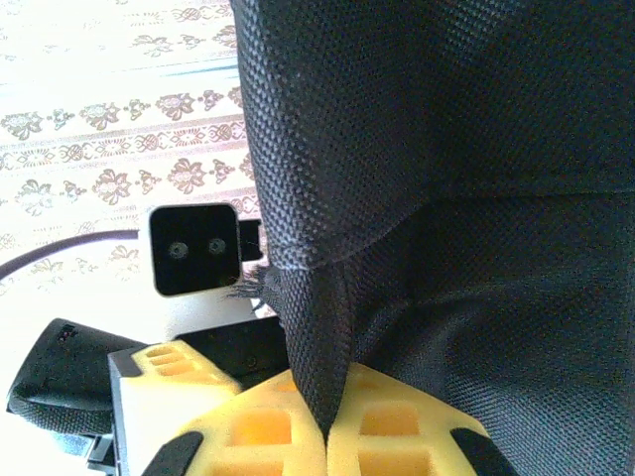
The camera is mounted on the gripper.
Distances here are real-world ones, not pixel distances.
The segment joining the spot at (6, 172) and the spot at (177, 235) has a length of 719 mm.
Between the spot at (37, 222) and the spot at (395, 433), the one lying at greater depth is the spot at (37, 222).
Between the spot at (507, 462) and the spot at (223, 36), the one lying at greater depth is the spot at (223, 36).
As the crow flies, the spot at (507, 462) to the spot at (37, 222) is 833 mm.
